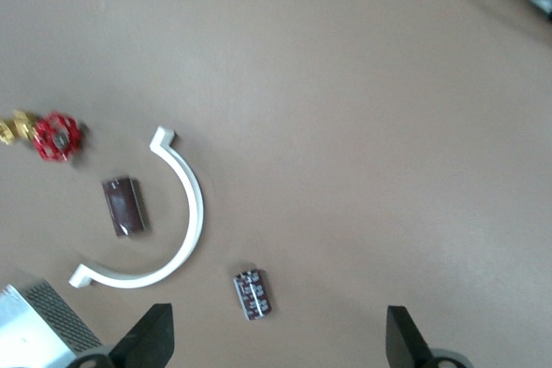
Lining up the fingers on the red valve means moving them 9.5 in to the left and 3.8 in up.
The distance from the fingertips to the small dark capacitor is 8.8 in.
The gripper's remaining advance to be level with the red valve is 8.3 in.
